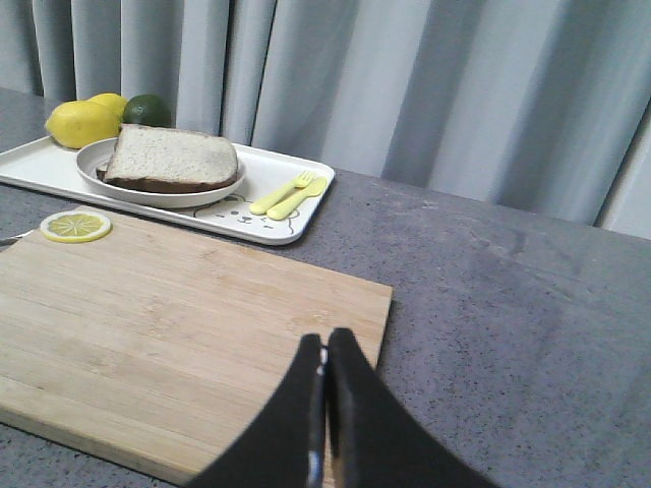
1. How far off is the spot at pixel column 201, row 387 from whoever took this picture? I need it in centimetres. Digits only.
32.3
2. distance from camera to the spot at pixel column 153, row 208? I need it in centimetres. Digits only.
54.3
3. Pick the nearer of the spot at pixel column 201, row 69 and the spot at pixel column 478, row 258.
spot at pixel column 478, row 258
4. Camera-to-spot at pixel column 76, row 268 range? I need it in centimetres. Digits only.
41.5
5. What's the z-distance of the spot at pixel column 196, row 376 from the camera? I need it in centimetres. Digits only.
33.1
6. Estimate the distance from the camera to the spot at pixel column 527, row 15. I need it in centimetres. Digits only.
67.3
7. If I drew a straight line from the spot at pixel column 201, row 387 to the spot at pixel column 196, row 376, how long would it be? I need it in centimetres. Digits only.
1.1
